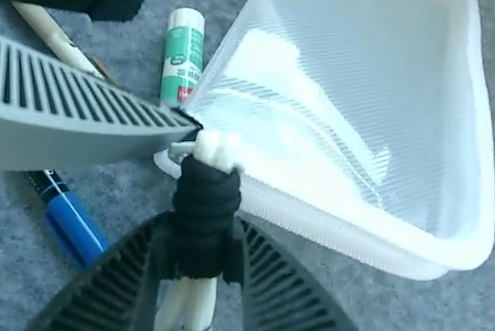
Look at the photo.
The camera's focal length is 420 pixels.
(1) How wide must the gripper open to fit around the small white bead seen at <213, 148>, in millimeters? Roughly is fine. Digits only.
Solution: 12
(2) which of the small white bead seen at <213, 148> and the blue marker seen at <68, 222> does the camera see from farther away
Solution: blue marker
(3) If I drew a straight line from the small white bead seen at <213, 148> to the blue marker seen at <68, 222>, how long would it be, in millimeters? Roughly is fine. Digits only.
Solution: 91
